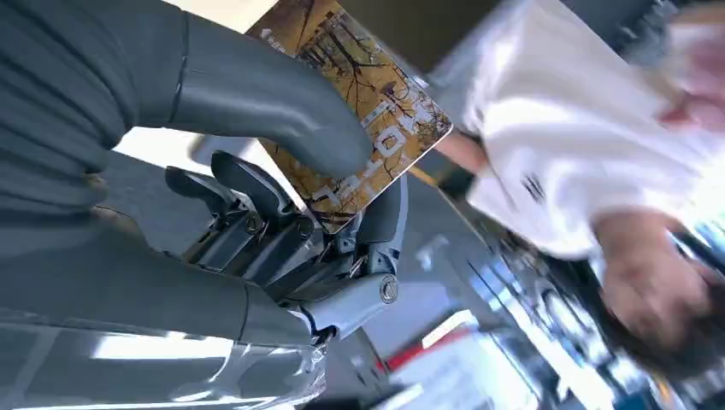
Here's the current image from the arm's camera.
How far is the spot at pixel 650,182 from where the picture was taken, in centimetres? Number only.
65.4
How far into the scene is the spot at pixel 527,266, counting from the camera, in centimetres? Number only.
181.3
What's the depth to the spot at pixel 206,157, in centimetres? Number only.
40.7
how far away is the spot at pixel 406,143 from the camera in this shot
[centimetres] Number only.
12.2
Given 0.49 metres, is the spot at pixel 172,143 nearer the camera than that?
Yes.
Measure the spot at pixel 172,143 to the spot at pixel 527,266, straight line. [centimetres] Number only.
178.5
